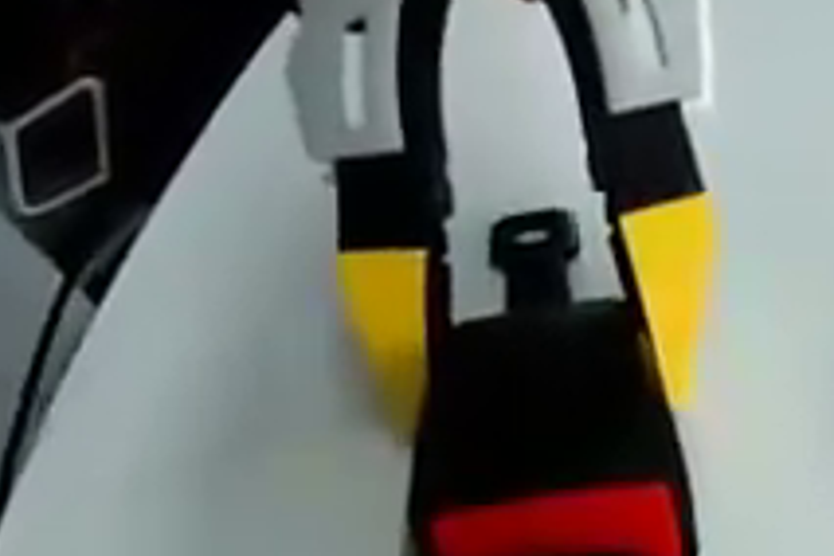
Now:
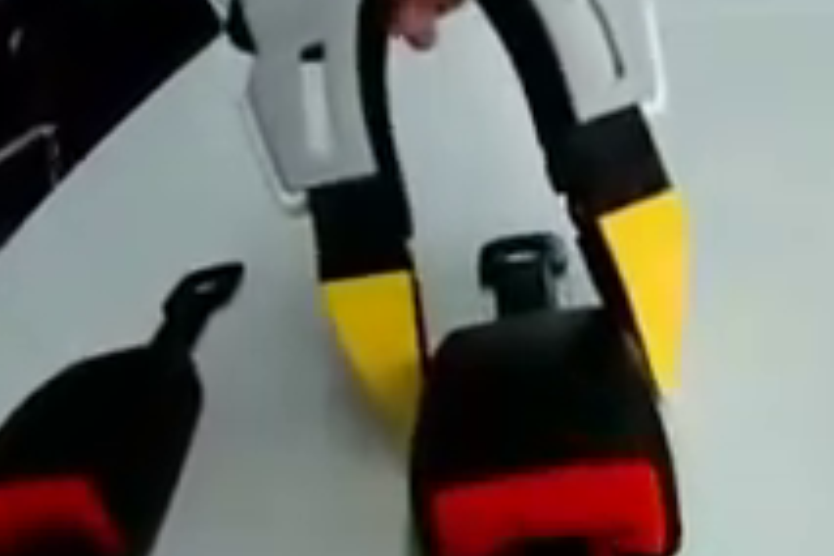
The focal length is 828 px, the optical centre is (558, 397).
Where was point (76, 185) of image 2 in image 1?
[238, 119]
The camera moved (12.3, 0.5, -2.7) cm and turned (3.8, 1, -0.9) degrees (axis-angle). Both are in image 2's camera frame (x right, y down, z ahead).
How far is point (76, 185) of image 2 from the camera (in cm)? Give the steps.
Same point in image 1: (238, 119)
Lens distortion: too large to triangulate
Estimated depth ≈ 44.4 cm
